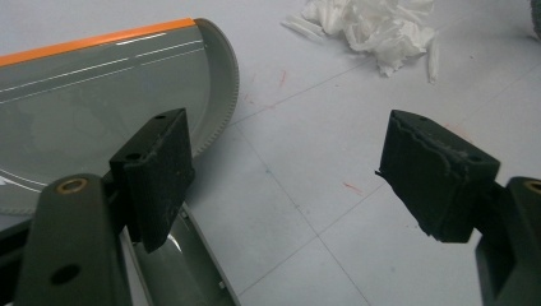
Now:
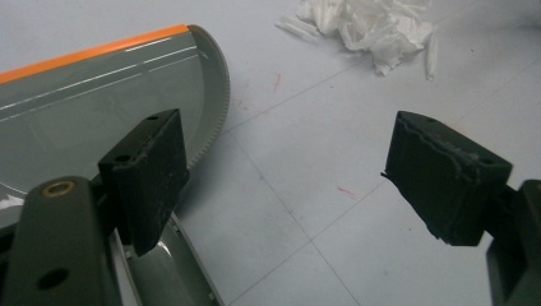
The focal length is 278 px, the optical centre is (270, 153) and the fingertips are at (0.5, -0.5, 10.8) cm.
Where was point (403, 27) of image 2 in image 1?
[406, 31]
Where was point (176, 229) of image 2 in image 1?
[184, 215]
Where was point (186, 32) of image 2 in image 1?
[192, 26]
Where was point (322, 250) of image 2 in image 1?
[329, 245]
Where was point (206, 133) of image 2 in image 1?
[212, 125]
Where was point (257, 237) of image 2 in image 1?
[263, 231]
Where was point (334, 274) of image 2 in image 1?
[342, 270]
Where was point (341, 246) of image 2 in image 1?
[348, 242]
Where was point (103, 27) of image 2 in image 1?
[108, 16]
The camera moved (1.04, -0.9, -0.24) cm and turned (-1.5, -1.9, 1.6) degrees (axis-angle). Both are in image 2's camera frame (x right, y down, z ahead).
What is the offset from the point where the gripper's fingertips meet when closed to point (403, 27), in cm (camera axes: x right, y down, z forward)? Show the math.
Match in image 1: (406, 31)
Lens distortion: small
Without the rotation = (406, 31) rotated by (1.5, 1.9, -1.6) degrees = (416, 16)
Shift in x = 416 - 403 = 13 px
Pixels from centre = 416 - 270 = 146 px
Depth = (focal length · move right - pixels from centre · move ahead) / shift = (278 · 1.04 - 146 · (-0.24)) / 13 = (289.12 - (-35.04)) / 13 = 324.16 / 13 = 24.9 cm
Right of the camera ≈ 12.1 cm
Down from the camera ≈ -11.4 cm
Offset = (right, down, depth) - fingertips = (12.1, -11.4, 24.9) - (0.5, -0.5, 10.8) = (11.6, -10.9, 14.1) cm
Would the fingertips close on that exact spot? no
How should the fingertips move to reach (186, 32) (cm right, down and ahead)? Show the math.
Match in image 1: (192, 26)
Lens distortion: small
Without the rotation = (192, 26) rotated by (1.5, 1.9, -1.6) degrees = (197, 20)
Shift in y = 20 - 32 = -12 px
Pixels from centre = 20 - 153 = -133 px
Depth = (focal length · move down - pixels from centre · move ahead) / shift = (278 · (-0.9) - (-133) · (-0.24)) / (-12) = (-250.2 - 31.92) / (-12) = -282.12 / (-12) = 23.5 cm
Right of the camera = (x - centre x) · depth / focal length = (186 - 270) · 23.5 / 278 = -7.1 cm
Down from the camera = (y - centre y) · depth / focal length = (32 - 153) · 23.5 / 278 = -10.2 cm
Offset = (right, down, depth) - fingertips = (-7.1, -10.2, 23.5) - (0.5, -0.5, 10.8) = (-7.6, -9.7, 12.7) cm
Would the fingertips close on that exact spot? no
